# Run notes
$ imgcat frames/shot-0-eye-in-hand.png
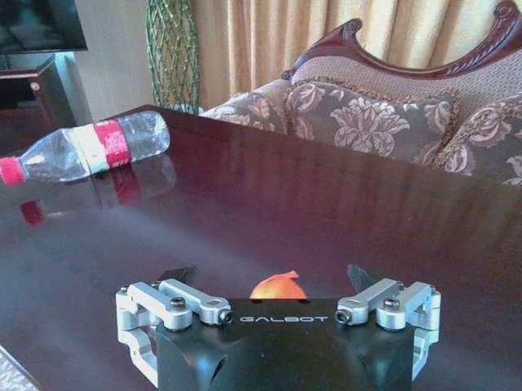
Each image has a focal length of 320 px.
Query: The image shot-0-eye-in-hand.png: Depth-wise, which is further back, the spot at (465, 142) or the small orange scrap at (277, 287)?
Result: The spot at (465, 142)
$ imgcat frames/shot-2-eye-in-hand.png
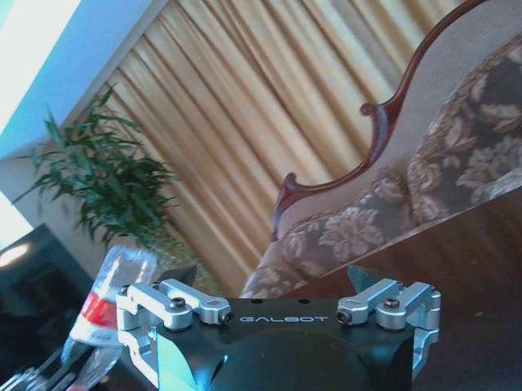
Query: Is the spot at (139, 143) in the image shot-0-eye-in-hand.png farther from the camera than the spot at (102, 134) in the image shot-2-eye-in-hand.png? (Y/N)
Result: N
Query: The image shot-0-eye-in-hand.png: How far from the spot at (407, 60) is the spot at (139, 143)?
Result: 193.0 centimeters
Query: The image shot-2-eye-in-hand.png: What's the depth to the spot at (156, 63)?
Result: 244.9 centimeters
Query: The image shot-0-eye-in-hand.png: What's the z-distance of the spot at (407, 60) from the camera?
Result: 187.5 centimeters
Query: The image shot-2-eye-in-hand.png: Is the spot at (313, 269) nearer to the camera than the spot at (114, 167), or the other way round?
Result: The spot at (313, 269)
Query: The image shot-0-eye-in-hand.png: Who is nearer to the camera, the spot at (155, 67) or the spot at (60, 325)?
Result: The spot at (60, 325)
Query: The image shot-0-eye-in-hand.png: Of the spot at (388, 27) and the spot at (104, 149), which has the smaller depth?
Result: The spot at (104, 149)
